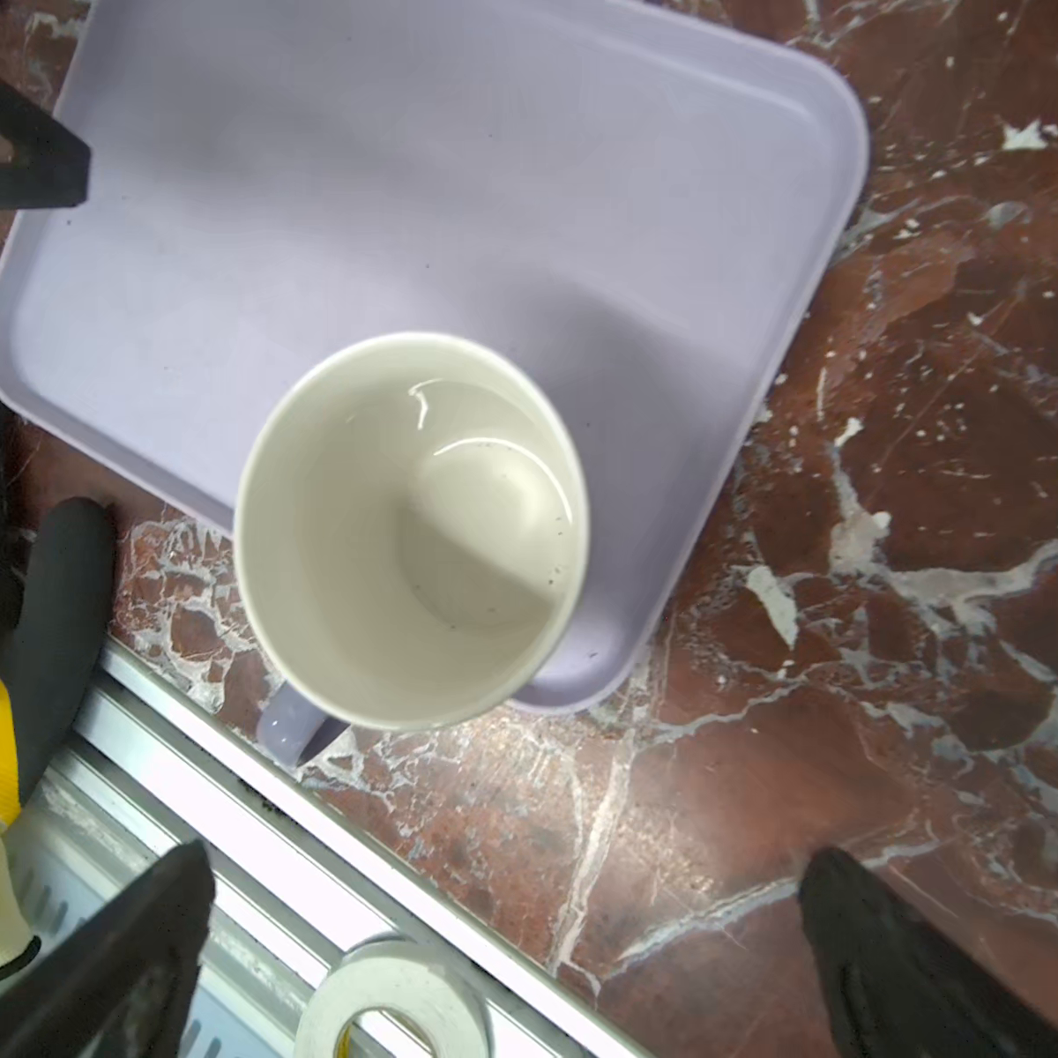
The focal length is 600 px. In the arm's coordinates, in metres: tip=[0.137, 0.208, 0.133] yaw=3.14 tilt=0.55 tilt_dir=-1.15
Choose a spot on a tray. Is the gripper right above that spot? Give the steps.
Tray: pixel (569, 182)
Where the gripper would land: (571, 697)
Offset right in the picture ~ 0.001 m
Offset up in the picture ~ 0.173 m
Picture right, in the arm's axes = (cos(yaw), sin(yaw)) = (cos(3.14), sin(3.14)) = (-1.000, 0.002)
Picture up, in the arm's axes = (-sin(yaw), cos(yaw)) = (-0.002, -1.000)
Move = offset right * picture right + offset up * picture up = 0.001 * (-1.000, 0.002) + 0.173 * (-0.002, -1.000) = (-0.001, -0.173) m
Goal = tip + move = (0.137, 0.208) + (-0.001, -0.173) = (0.136, 0.035) m
Length of the move = sqrt((-0.001)**2 + (-0.173)**2) = 0.173 m
Lined up (within 0.02 m)? 0.173 >= 0.02, so no
